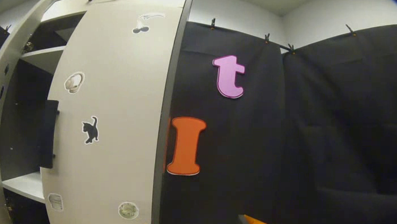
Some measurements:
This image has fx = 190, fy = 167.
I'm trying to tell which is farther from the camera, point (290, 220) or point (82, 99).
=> point (290, 220)
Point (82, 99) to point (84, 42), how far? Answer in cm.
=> 16.8
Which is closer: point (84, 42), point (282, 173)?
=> point (84, 42)
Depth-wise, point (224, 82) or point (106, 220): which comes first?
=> point (106, 220)
